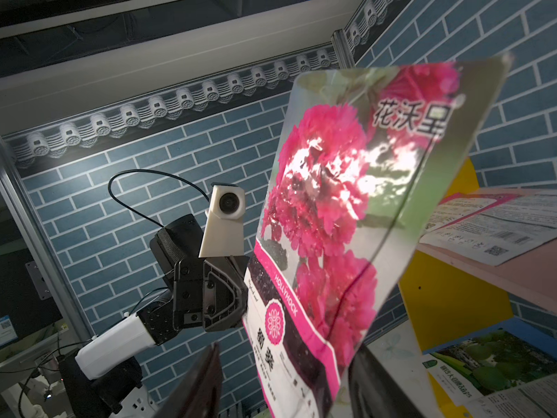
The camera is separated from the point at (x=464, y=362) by 43 centimetres.
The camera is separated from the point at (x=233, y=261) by 25 centimetres.
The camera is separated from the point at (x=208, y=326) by 24 centimetres.
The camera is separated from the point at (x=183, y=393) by 7 centimetres.
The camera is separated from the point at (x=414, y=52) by 62 centimetres.
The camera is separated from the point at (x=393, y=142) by 9 centimetres.
